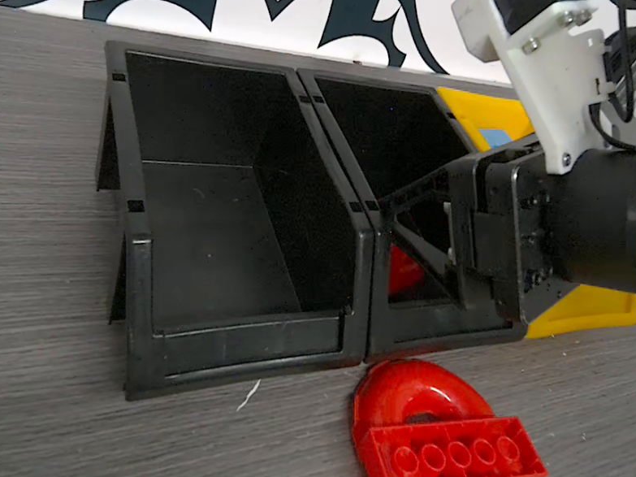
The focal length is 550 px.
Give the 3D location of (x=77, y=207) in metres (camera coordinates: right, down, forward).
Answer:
(-0.147, -0.019, 0.331)

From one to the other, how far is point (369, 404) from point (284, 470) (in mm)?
54

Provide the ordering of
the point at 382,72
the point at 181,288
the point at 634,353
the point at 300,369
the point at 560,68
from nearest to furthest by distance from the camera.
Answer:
1. the point at 560,68
2. the point at 300,369
3. the point at 181,288
4. the point at 634,353
5. the point at 382,72

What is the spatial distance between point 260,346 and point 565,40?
19.4 cm

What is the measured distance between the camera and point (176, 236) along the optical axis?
0.339m

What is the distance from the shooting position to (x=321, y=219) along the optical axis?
1.018 ft

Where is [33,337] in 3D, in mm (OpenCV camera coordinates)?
(-140, 45, 270)

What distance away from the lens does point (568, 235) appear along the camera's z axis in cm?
23.9

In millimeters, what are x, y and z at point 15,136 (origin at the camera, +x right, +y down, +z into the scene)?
(-198, -63, 351)

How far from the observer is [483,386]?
359mm

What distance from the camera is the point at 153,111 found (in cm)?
34.6

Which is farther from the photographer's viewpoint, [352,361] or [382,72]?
[382,72]

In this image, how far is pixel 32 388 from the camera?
0.255 metres

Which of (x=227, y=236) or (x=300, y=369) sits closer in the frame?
(x=300, y=369)

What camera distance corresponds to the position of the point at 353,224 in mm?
284

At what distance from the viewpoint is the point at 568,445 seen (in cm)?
35.3

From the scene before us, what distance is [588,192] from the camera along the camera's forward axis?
23.1cm

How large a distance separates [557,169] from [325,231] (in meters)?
0.123

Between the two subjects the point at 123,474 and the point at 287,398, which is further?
the point at 287,398

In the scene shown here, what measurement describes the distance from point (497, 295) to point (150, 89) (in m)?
0.232

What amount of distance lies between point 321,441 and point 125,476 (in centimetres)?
9.8

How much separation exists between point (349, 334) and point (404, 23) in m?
0.432

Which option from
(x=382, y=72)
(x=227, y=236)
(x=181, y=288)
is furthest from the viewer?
(x=382, y=72)
